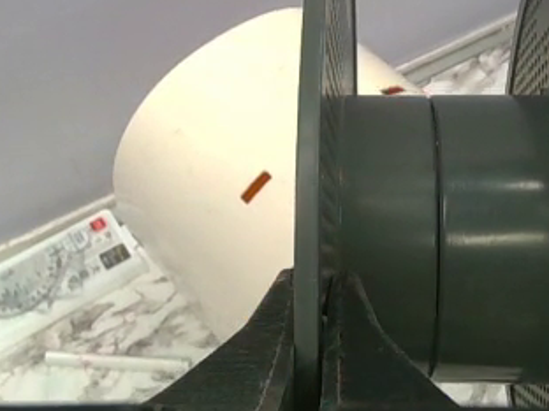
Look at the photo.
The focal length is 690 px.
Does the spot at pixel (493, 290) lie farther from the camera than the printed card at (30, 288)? No
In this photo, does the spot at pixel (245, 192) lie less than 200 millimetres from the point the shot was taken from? No
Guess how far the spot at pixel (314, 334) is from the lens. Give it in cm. Around 10.5 centimetres.
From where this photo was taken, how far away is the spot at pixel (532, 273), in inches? Around 6.0 inches.
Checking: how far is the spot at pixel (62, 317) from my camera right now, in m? About 0.642 metres.
